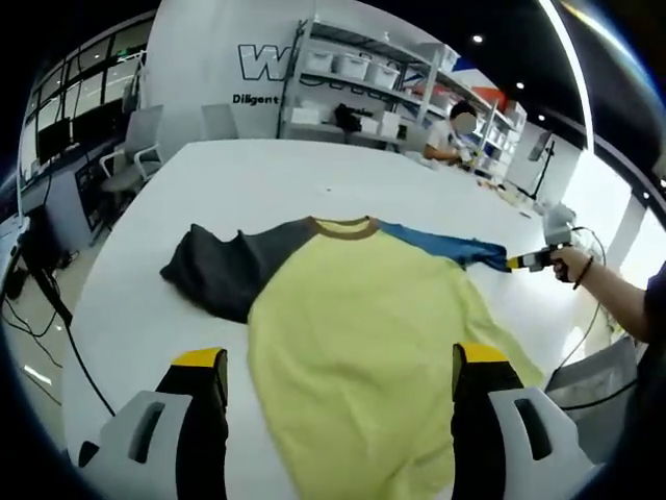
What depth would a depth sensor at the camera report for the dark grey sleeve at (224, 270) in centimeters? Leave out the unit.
23.7
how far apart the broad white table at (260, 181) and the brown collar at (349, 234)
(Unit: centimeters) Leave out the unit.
27.2
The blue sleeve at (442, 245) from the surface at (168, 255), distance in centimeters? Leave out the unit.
48.0
